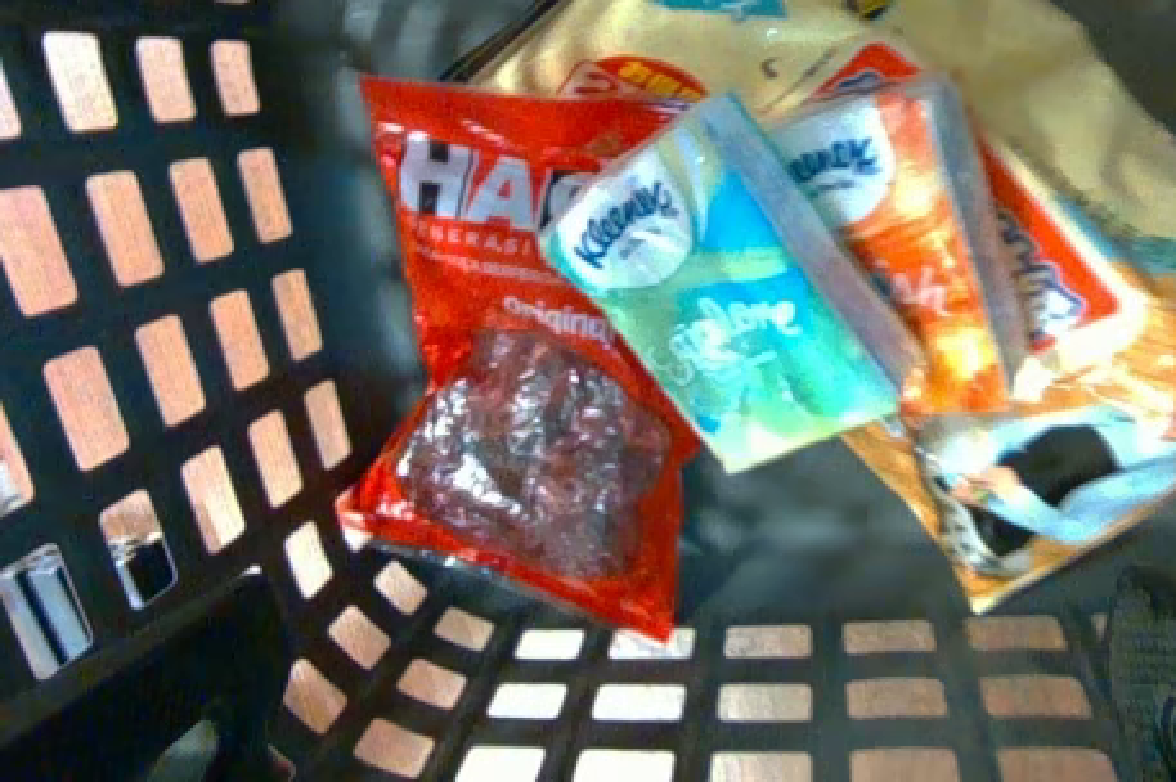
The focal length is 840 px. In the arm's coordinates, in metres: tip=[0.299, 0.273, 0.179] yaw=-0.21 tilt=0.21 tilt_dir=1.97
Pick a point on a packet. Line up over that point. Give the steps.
Packet: pixel (690, 243)
Where the gripper would land: (750, 361)
Offset right in the image ~ -0.014 m
Offset up in the image ~ 0.026 m
Image right, in the arm's axes = (cos(yaw), sin(yaw)) = (cos(-0.21), sin(-0.21)) = (0.978, -0.208)
Image up, in the arm's axes = (-sin(yaw), cos(yaw)) = (0.208, 0.978)
Move = offset right * image right + offset up * image up = -0.014 * (0.978, -0.208) + 0.026 * (0.208, 0.978) = (-0.008, 0.028) m
New position = tip + move = (0.299, 0.273) + (-0.008, 0.028) = (0.291, 0.301) m
Distance to move = sqrt((-0.008)**2 + 0.028**2) = 0.029 m
Lined up to begin with (within 0.02 m)? 0.029 >= 0.02, so no
